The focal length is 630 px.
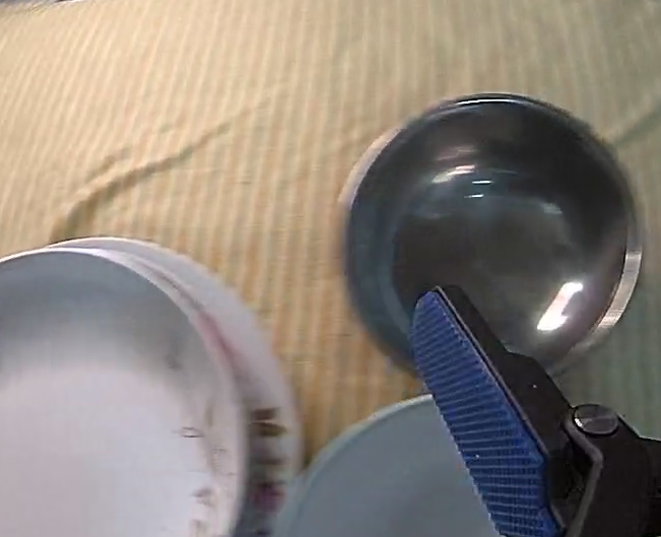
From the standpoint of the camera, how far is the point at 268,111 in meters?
0.320

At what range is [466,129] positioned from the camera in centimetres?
23.7

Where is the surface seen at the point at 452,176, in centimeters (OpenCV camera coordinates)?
(4.9, -3.5, 24.7)

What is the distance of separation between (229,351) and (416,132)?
0.110 meters

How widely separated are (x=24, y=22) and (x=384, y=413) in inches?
15.25

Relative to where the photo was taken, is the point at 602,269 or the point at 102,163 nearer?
the point at 602,269

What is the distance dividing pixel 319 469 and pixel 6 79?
341 mm

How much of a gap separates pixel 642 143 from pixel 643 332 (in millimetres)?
90

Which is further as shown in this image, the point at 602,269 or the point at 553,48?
the point at 553,48

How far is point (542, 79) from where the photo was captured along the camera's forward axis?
29.5 centimetres

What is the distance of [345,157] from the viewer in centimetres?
30.0

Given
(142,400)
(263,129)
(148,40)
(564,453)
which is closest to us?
(564,453)

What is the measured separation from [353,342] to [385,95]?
0.416 ft

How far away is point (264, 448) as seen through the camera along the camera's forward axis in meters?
0.235

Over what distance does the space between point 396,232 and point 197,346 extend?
0.088m

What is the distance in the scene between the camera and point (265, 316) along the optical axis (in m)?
0.282

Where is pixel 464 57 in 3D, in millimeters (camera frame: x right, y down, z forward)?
(73, -106, 309)

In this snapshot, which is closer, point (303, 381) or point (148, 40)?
point (303, 381)

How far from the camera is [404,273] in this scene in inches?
9.65

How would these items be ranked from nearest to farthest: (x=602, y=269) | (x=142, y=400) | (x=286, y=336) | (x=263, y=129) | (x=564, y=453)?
(x=564, y=453) < (x=602, y=269) < (x=142, y=400) < (x=286, y=336) < (x=263, y=129)

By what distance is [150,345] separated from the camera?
0.834 feet

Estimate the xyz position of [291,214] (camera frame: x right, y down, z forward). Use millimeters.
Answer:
(-18, -25, 294)

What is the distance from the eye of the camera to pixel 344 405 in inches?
10.28
